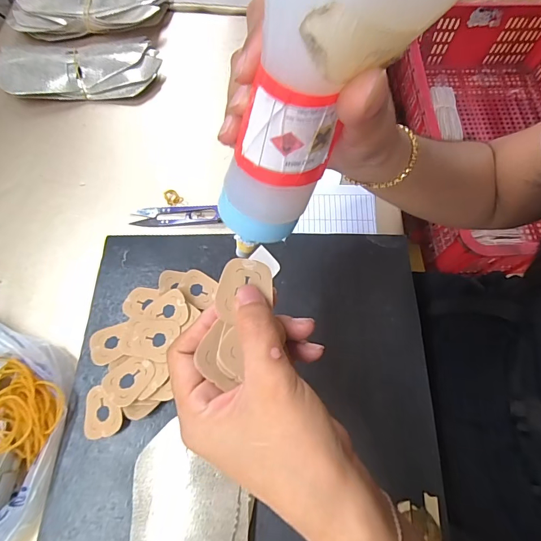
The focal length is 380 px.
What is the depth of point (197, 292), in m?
0.354
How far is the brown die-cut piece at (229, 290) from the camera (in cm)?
21.8
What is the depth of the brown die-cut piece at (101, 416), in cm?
30.5
